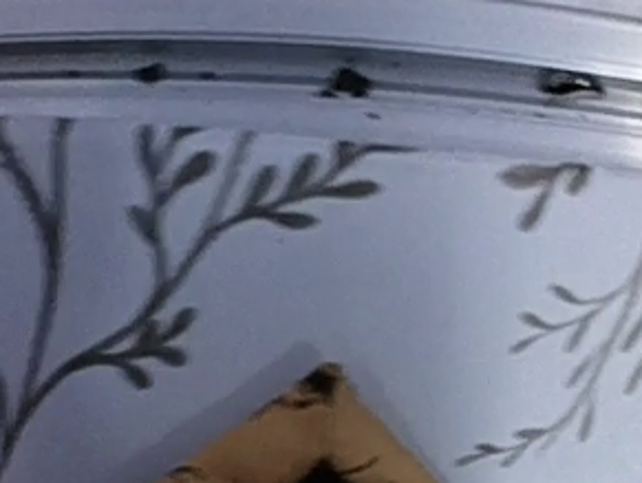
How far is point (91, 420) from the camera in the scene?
3.84 inches

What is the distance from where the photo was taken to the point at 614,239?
0.095 metres

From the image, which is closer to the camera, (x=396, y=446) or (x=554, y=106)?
(x=396, y=446)

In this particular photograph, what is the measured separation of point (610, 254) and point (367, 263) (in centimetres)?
3.2

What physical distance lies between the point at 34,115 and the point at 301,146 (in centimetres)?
3.7

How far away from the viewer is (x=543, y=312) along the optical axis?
0.095 meters

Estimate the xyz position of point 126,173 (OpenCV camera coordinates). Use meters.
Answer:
(-0.025, -0.009, 0.097)

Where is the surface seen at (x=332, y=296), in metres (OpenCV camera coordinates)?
(0.001, 0.007, 0.096)

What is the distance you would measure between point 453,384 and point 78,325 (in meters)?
0.051

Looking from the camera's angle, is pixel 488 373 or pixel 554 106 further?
pixel 554 106

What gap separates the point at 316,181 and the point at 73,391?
4.3cm

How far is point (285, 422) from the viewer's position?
9.2 centimetres

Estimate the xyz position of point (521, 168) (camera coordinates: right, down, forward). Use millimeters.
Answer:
(26, -10, 95)

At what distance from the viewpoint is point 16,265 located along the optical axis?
3.84 inches

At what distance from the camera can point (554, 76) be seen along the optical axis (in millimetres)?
117

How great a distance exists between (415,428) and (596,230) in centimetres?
3.5

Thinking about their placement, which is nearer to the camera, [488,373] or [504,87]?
[488,373]

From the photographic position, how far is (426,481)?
9.3 centimetres

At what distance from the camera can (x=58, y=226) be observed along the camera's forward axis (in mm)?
97

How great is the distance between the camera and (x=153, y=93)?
0.121 metres

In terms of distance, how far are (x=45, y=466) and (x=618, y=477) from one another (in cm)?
8.1
